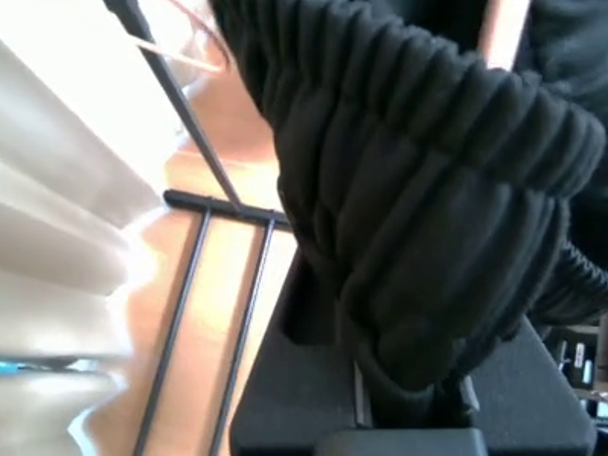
Can you estimate how far the spot at pixel 137,171 is from the spot at pixel 14,449? In m, please. Return JSON.
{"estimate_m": 0.581}

For the log: distance between the spot at pixel 140,183 and the spot at pixel 208,439? In m, please. Return JSON.
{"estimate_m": 0.603}

ok so the spot at pixel 191,374 and the spot at pixel 14,449, which one is further away from the camera in this shot
Return JSON.
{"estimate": "spot at pixel 191,374"}

depth from camera for the spot at pixel 208,439
In m, please. Return JSON.
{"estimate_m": 1.168}

I'd like to know the distance between the spot at pixel 195,455 and the spot at pixel 192,391. In m, please. Return JSON.
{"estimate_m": 0.139}

How far back from the lens is the spot at pixel 192,391? In m, please. Return JSON.
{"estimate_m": 1.201}

How far does the camera sit from the spot at pixel 140,183? In m, please. Return JSON.
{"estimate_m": 1.147}

